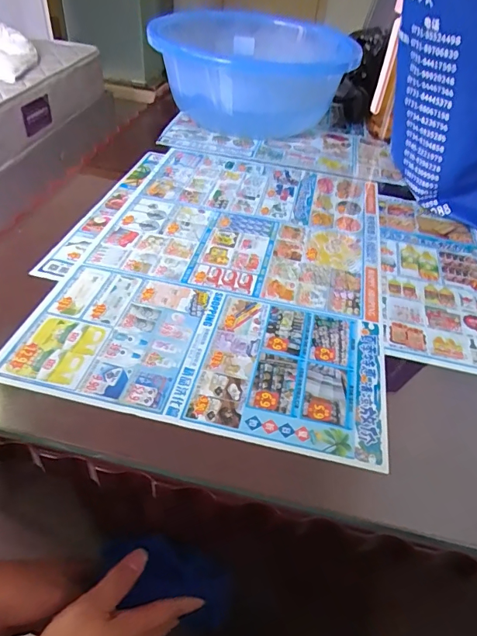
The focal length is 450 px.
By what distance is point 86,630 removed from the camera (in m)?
0.319

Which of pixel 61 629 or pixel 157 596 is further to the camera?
pixel 157 596

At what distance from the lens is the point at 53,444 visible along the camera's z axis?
295 mm

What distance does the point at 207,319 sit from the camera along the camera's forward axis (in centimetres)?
38.8

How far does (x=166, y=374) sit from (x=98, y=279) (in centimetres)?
13.3

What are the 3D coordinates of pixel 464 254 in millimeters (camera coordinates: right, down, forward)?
(253, -71, 500)

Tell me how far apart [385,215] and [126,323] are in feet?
1.157

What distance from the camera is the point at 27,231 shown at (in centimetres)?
46.3

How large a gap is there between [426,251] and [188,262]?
265 millimetres

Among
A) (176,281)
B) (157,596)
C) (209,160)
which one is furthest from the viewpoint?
(209,160)

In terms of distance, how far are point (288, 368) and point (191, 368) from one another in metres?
0.076

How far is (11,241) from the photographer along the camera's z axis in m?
0.449

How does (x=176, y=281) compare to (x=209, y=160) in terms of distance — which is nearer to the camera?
(x=176, y=281)

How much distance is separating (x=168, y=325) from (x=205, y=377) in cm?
6.5

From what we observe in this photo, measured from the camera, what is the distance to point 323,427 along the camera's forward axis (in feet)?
1.041

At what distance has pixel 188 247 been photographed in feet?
1.540

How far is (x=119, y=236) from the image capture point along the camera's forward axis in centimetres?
47.4

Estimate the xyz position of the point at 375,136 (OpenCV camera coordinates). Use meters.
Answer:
(0.230, -0.304, 0.757)

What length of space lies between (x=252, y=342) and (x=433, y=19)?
353 millimetres

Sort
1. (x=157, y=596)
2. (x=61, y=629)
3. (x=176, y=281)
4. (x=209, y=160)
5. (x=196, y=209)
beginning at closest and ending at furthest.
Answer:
1. (x=61, y=629)
2. (x=157, y=596)
3. (x=176, y=281)
4. (x=196, y=209)
5. (x=209, y=160)

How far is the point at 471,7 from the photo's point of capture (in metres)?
0.399

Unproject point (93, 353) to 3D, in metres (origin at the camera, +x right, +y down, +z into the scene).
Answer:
(-0.113, 0.028, 0.351)

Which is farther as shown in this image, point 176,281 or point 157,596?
point 176,281
